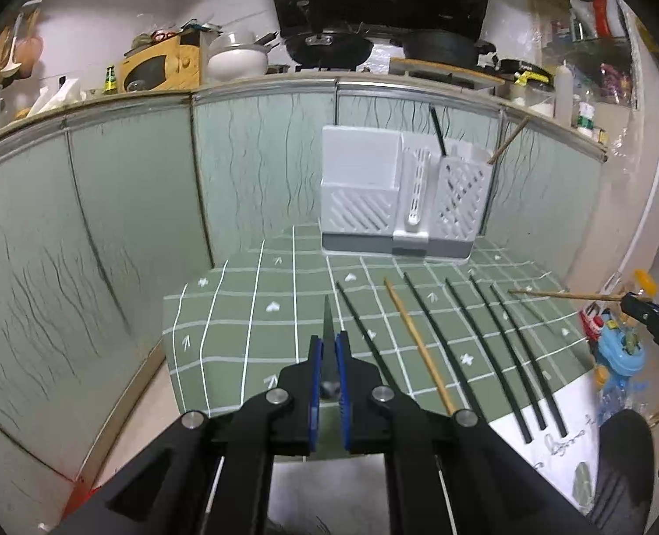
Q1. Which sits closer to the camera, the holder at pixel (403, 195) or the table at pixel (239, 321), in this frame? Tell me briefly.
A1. The table, it seems.

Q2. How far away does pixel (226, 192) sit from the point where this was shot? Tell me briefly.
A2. 0.796 m, roughly.

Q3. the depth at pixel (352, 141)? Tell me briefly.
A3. Estimated at 0.327 m.

